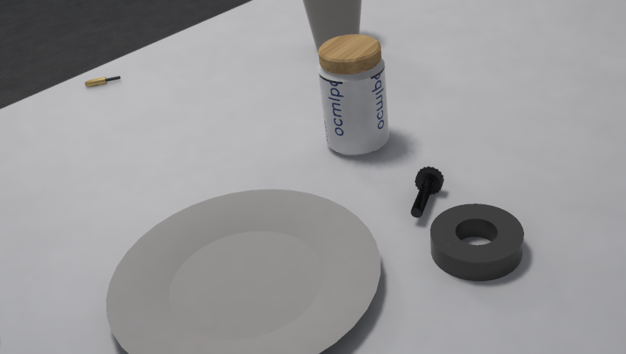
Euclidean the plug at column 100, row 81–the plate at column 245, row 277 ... 0.44 metres
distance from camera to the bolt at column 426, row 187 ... 0.59 metres
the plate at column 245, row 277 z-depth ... 0.55 metres
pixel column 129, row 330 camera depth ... 0.50 metres
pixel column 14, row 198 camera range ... 0.69 metres
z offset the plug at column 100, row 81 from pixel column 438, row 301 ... 0.36 metres
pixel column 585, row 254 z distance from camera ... 0.53 metres
